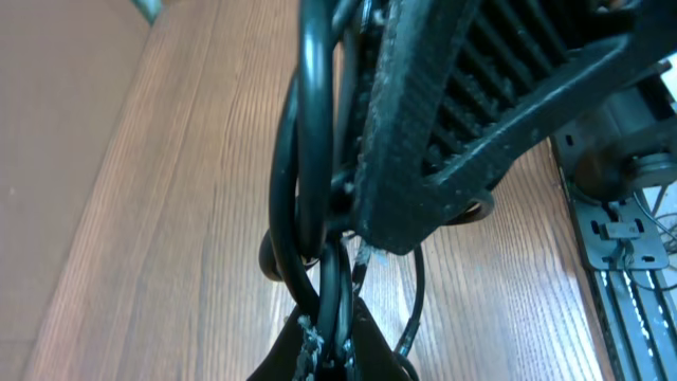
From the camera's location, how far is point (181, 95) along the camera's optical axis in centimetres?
65.8

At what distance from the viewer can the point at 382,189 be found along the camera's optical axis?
0.061m

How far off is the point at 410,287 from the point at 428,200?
37.0 cm

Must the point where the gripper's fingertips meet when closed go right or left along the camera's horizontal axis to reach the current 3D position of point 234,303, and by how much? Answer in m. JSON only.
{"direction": "left", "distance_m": 0.139}

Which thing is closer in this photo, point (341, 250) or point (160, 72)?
point (341, 250)

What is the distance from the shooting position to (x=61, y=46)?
58.2cm

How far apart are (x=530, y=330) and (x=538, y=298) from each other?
3.6 cm

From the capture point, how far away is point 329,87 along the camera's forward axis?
59 millimetres

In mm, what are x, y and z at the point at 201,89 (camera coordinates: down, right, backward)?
(-193, -263, -653)

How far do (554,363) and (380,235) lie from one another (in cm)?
38.9

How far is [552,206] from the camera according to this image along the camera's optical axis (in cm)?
41.0

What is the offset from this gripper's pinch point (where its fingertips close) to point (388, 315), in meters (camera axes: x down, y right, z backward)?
(0.113, 0.059, -0.309)

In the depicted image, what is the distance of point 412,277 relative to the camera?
16.36 inches

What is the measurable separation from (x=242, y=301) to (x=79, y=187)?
384mm

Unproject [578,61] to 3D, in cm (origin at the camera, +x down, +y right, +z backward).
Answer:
(-2.6, 4.8, -6.8)

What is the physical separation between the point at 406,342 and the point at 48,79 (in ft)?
2.220

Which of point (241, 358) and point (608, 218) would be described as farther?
point (241, 358)

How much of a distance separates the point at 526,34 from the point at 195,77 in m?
0.713

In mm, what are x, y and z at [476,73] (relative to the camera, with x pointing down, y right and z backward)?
(-21, 24, -61)

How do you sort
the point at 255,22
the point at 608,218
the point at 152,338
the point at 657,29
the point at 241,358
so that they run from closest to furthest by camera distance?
the point at 657,29, the point at 608,218, the point at 241,358, the point at 152,338, the point at 255,22

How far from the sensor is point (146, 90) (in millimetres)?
692

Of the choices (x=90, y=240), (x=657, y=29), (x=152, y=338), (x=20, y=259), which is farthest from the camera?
(x=90, y=240)

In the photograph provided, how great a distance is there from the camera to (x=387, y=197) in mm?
62

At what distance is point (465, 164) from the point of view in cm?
6.5

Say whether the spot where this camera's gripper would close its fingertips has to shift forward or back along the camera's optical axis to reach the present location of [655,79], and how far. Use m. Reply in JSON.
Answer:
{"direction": "forward", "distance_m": 0.175}

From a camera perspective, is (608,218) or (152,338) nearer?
(608,218)

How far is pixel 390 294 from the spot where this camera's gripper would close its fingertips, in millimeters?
337
